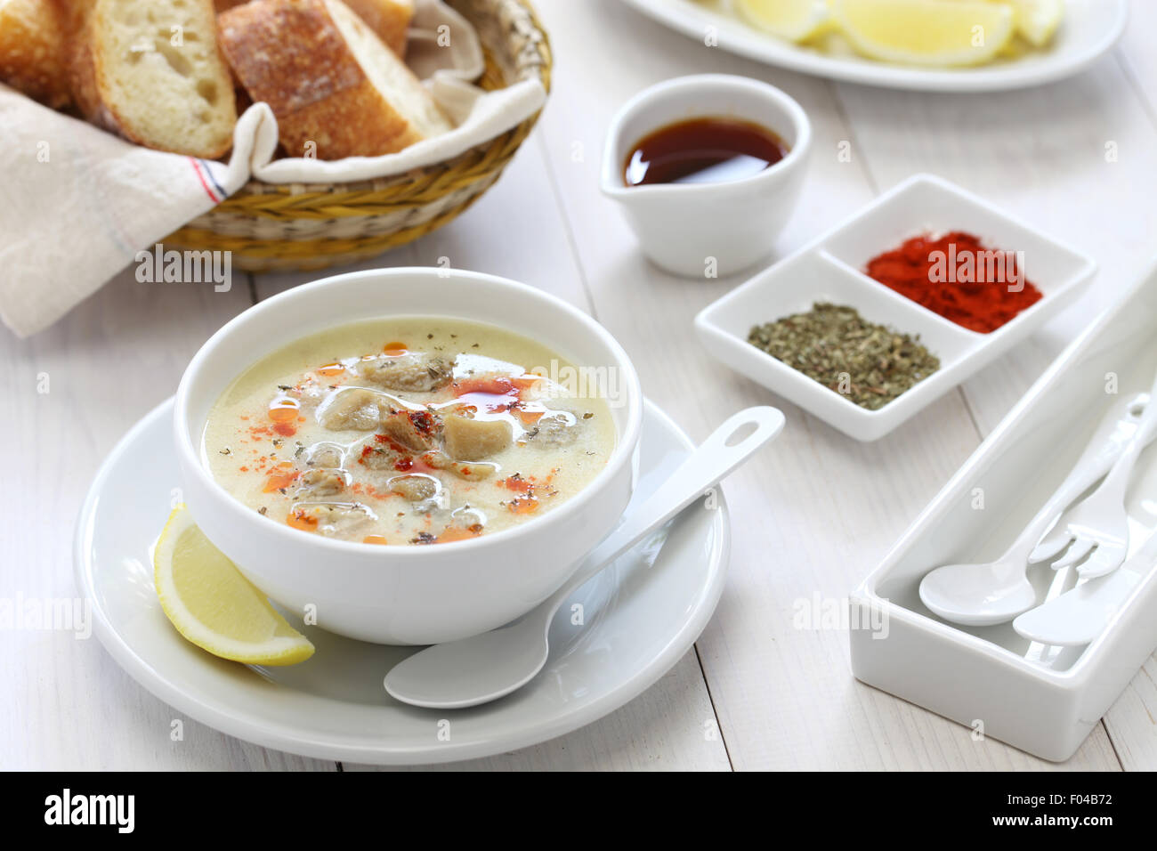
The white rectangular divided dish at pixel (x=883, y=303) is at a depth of 73.2 cm.
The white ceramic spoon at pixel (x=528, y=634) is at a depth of 55.6 cm.
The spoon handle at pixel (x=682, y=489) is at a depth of 59.5 cm.
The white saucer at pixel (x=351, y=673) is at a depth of 55.5 cm.
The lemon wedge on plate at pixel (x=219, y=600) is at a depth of 56.1 cm.
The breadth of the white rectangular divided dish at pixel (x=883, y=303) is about 7.9 cm.
